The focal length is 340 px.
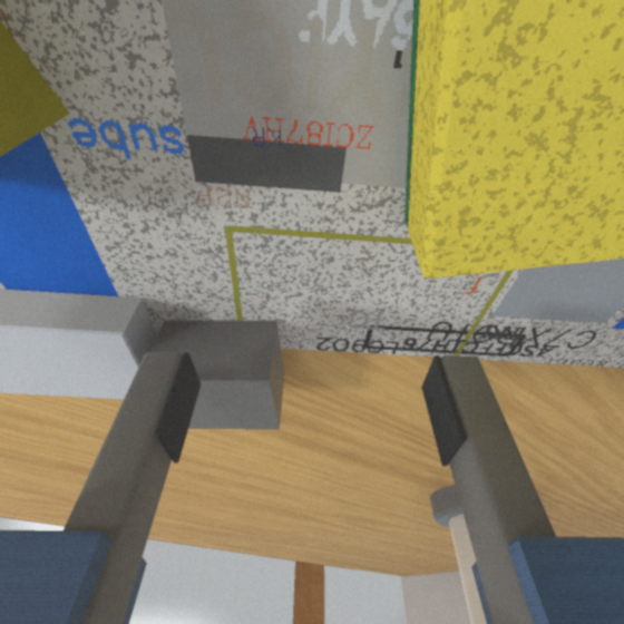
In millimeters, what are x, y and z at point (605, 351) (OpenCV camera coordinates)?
(144, 19, 166)

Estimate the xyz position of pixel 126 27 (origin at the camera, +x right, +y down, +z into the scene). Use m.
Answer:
(-0.044, -0.068, 0.080)

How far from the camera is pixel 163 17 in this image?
0.079m

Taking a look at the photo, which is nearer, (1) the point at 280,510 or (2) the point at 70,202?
(2) the point at 70,202

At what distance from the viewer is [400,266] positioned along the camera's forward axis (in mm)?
130

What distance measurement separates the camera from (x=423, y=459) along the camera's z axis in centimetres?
27.5

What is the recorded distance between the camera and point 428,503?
1.190 feet

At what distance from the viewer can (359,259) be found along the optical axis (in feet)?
0.420

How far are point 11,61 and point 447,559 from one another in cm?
81.6

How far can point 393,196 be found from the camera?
0.360ft

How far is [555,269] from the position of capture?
0.130 meters

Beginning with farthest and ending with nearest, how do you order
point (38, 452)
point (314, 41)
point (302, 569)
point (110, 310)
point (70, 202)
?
point (302, 569)
point (38, 452)
point (110, 310)
point (70, 202)
point (314, 41)

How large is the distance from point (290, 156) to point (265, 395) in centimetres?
9.1

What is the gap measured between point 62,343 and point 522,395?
0.236m

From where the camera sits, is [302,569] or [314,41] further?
[302,569]

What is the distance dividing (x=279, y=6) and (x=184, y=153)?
45 mm

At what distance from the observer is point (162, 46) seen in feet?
0.271
